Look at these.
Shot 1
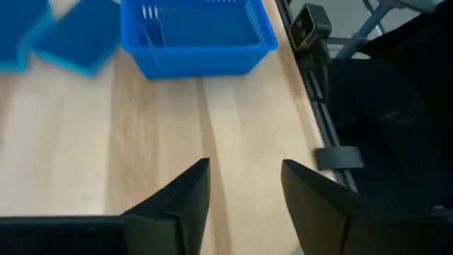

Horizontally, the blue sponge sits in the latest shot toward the left.
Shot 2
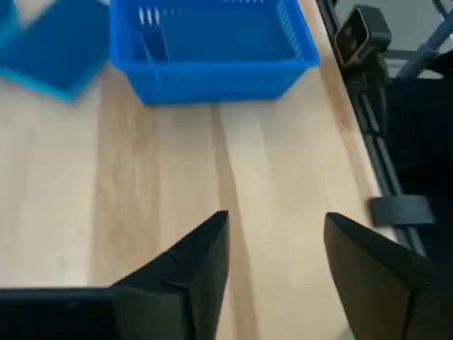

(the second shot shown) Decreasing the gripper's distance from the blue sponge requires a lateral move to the left.
